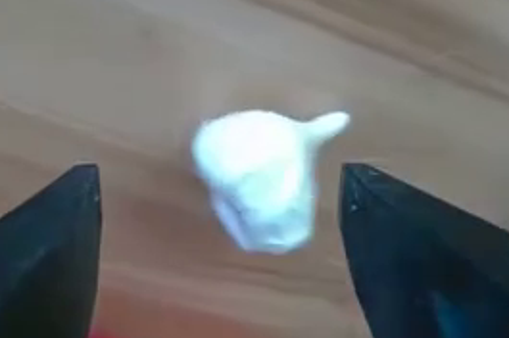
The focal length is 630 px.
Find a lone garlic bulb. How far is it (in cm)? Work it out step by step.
Position in the image: (262, 177)
Endpoints: (267, 252), (271, 112)
Apparent size = sqrt((271 - 267)**2 + (252 - 112)**2) = 140 px
Actual size ~ 3.8 cm
Distance = focal length * actual size / apparent size = 630 * 3.8 / 140 = 17.1 cm
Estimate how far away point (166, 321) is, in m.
0.200
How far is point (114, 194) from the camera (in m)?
0.174
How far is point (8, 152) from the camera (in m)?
0.164
